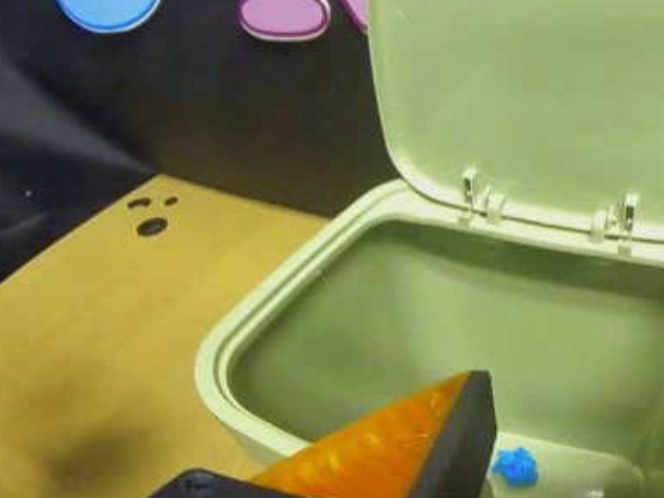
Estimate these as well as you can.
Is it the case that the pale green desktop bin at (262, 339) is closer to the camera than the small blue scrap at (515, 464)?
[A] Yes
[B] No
A
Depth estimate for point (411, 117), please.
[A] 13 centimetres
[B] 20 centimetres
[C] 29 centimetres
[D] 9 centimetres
C
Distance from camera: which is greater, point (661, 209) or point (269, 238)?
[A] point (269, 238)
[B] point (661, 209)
A
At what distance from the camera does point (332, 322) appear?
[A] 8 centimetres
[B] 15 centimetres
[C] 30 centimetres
C
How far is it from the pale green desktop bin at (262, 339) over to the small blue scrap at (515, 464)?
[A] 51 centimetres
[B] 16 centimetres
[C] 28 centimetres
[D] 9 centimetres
C
